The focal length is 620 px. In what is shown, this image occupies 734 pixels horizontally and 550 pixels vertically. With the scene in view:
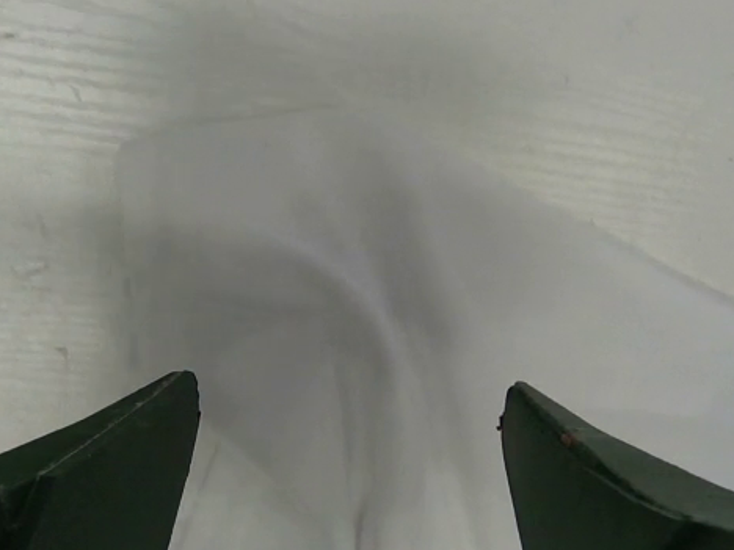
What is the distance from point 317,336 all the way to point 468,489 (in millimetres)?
86

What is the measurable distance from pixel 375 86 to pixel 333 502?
137mm

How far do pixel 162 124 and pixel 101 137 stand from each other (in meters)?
0.016

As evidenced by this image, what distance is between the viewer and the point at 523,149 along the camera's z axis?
0.634 ft

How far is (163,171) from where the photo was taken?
0.556 feet

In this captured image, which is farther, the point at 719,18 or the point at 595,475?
the point at 719,18

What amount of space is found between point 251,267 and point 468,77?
8.4cm

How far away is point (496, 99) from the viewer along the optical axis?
0.187 meters

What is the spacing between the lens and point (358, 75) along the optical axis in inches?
6.90

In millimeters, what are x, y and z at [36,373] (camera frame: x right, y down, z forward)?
(-95, 28, 175)

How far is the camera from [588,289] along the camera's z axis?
0.213 meters

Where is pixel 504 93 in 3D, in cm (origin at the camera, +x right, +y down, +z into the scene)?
(4.1, -5.4, 18.7)

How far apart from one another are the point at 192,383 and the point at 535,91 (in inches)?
5.13

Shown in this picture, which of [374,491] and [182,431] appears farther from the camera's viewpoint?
[374,491]

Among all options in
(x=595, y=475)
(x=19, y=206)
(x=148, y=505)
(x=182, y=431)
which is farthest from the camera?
(x=19, y=206)

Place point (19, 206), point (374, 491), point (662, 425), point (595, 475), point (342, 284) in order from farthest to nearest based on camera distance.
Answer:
point (662, 425) → point (374, 491) → point (342, 284) → point (19, 206) → point (595, 475)

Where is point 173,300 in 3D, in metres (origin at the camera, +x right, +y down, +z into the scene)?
(-0.056, 0.007, 0.179)

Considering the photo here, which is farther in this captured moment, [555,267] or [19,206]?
[555,267]

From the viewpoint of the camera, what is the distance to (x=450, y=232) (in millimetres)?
195

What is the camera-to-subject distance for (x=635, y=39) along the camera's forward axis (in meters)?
0.193

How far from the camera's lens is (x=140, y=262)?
6.86 inches

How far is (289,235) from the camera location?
7.19 inches

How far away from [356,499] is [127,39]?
0.521 feet
